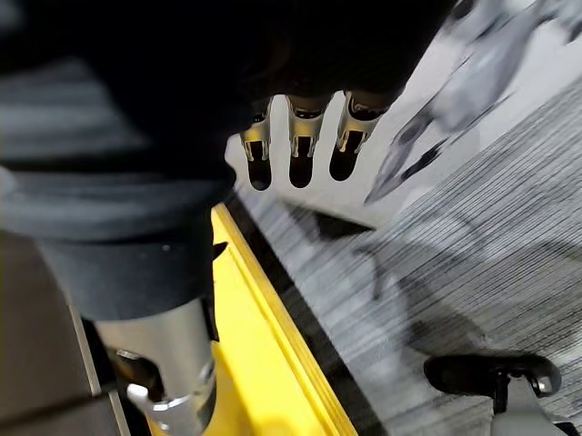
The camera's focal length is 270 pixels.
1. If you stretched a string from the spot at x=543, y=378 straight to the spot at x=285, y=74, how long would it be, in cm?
59.0
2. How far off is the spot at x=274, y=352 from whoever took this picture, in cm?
42.8
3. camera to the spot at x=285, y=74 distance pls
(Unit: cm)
6.2
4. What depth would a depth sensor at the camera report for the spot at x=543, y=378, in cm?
40.6
